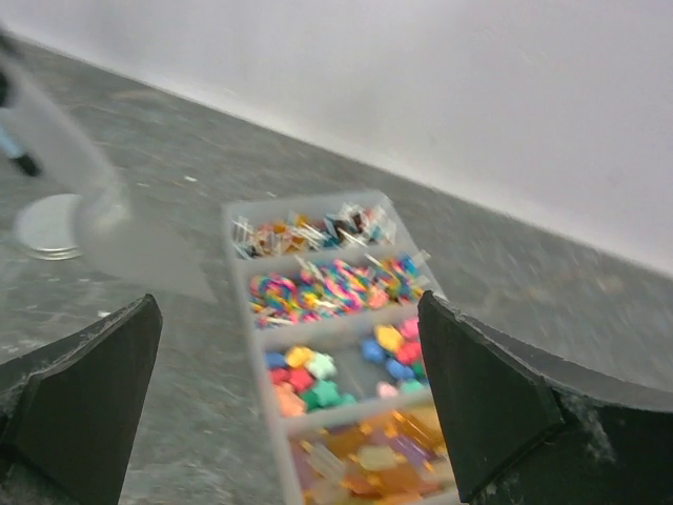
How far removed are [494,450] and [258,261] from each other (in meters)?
0.32

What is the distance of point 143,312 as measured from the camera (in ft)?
0.41

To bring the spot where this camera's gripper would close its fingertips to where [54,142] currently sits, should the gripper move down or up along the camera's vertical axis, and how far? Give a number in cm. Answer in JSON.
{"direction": "up", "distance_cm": 7.0}

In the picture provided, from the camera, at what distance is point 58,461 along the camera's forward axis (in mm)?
79

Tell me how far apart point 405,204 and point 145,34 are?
0.44 meters

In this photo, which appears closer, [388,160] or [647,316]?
[647,316]

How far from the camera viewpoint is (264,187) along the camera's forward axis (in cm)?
54.4

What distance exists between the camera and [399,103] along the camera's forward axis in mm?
581

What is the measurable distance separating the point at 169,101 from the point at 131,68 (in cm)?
9.8

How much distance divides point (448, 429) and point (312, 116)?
55.9 cm

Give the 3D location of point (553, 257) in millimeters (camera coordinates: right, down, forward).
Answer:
(255, 6, 563)

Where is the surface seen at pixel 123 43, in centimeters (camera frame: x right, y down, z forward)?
(-31.8, -31.2, 64.8)

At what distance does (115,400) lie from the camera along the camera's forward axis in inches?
4.15

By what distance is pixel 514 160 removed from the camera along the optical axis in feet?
1.90

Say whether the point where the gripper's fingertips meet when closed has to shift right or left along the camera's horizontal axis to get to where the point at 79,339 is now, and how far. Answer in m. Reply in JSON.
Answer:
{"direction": "left", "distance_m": 0.042}

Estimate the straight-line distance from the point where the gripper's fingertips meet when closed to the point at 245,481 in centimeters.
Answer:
23.4

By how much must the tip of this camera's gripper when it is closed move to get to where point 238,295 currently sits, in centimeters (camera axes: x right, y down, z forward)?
(-7.4, 2.1, 25.8)

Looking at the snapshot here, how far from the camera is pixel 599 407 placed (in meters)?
0.07

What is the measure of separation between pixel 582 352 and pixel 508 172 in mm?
235

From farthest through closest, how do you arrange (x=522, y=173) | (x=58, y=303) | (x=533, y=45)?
(x=522, y=173) → (x=533, y=45) → (x=58, y=303)

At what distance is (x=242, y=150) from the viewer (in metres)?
0.58

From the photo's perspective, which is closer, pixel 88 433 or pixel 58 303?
pixel 88 433

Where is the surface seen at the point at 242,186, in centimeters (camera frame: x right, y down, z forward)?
(-11.4, -7.9, 53.6)

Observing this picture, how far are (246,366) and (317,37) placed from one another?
1.333 feet

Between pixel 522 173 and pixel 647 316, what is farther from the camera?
pixel 522 173

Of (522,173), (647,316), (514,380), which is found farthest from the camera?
(522,173)

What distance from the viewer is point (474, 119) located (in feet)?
1.84
